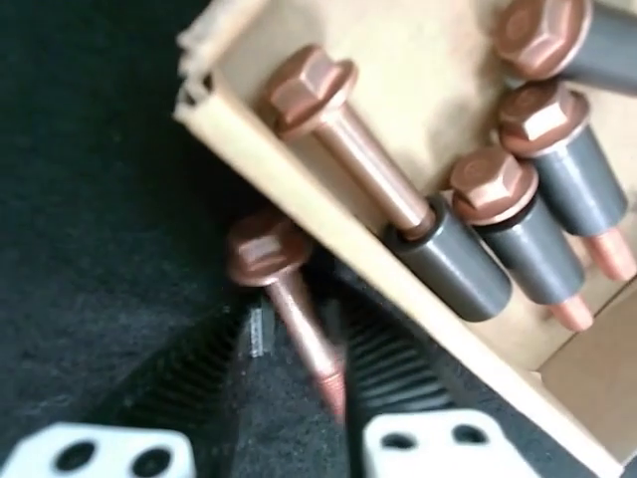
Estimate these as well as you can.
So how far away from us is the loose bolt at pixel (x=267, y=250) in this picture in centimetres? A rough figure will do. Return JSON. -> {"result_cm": 11}
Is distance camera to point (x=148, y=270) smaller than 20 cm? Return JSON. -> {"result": true}
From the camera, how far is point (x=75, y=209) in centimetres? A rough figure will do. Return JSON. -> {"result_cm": 10}
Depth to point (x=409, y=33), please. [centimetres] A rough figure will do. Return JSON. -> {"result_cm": 10}
